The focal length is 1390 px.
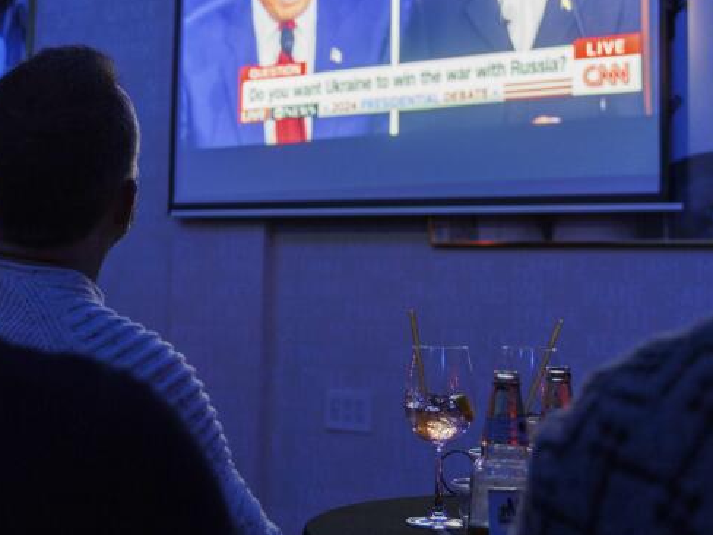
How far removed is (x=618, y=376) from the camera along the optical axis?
883mm

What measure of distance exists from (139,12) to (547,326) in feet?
6.21

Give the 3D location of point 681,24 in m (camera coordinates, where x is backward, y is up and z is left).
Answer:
(-3.63, 0.63, -0.83)

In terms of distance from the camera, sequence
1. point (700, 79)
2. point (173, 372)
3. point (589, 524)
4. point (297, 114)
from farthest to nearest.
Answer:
point (297, 114) → point (700, 79) → point (173, 372) → point (589, 524)

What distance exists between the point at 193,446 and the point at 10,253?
86 centimetres

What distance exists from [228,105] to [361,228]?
2.01 feet

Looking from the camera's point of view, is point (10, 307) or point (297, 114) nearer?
point (10, 307)

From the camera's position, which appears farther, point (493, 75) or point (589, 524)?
point (493, 75)

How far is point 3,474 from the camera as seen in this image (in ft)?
2.69

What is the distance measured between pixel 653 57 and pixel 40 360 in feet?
9.83

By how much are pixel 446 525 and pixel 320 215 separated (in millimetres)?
2224

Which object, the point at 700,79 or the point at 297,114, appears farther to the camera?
the point at 297,114

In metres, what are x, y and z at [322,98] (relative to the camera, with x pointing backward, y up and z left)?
(-4.24, 0.52, 0.11)

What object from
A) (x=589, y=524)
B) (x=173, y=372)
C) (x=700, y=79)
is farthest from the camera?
(x=700, y=79)

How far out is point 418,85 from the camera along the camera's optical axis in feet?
13.2

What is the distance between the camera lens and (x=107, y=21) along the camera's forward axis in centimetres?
489

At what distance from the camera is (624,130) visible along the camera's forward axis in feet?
12.1

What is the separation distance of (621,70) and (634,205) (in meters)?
0.35

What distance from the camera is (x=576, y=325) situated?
3854 mm

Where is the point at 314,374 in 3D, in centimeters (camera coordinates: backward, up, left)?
(-437, -33, 13)

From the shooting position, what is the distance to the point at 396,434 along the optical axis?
4.17 metres

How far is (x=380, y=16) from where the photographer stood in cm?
412

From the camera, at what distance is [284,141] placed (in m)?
4.31
